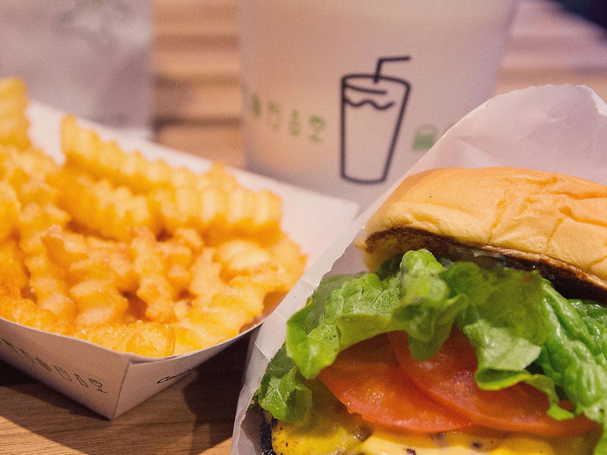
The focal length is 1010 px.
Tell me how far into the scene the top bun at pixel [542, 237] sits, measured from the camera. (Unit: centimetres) The top bun at pixel [542, 237] sits about 30.9 cm away.
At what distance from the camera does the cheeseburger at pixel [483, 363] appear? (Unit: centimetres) Somewhere near 29.2 cm.
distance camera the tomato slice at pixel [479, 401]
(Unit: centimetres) Roughly 30.1 cm from the viewpoint.
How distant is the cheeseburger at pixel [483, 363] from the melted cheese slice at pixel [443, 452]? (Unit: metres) Around 0.030 m.
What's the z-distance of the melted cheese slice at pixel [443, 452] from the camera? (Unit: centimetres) Around 29.9 cm.
